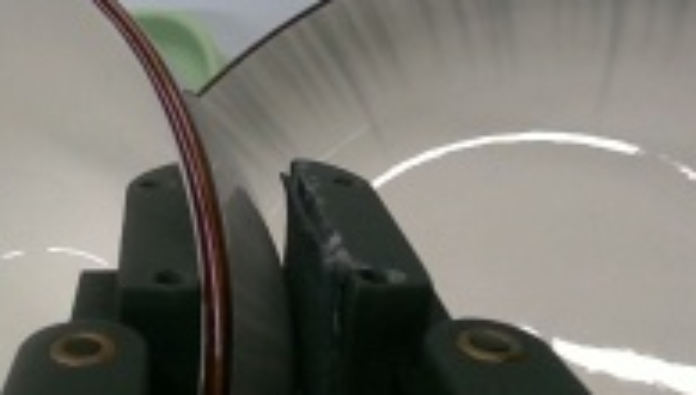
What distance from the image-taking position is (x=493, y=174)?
173 mm

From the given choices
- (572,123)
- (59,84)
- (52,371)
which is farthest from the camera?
(572,123)

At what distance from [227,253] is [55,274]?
0.098m

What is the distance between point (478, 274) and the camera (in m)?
0.166

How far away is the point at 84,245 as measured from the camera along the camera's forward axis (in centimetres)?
16.5

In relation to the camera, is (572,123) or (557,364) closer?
(557,364)

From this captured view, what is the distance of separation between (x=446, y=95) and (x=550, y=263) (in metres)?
0.043

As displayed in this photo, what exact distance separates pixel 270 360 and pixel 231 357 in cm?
1.1

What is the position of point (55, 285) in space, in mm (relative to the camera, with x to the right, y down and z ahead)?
(-65, 20, 166)

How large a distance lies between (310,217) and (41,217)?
3.65 inches

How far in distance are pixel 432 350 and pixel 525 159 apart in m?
0.100

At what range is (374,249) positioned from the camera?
8.7 centimetres

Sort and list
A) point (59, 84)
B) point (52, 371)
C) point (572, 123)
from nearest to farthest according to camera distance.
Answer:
point (52, 371) < point (59, 84) < point (572, 123)

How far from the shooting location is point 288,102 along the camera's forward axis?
0.181 metres

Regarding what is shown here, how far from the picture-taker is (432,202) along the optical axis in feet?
0.576

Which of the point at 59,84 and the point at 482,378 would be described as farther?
the point at 59,84

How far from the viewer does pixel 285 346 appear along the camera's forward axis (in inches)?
3.74

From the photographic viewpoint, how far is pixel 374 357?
0.269 ft

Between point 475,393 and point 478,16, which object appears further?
point 478,16

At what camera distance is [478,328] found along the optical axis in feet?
0.267

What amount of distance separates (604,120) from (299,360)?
0.095 m

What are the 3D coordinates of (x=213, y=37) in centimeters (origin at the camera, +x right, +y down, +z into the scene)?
(-3.9, -4.6, 22.8)

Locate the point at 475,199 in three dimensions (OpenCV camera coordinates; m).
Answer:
(0.026, 0.001, 0.172)
